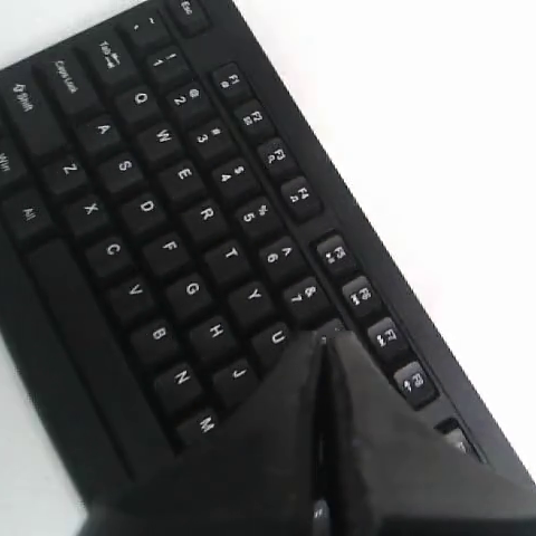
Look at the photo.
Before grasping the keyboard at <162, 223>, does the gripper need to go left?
Yes
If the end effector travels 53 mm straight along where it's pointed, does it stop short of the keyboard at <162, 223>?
Yes
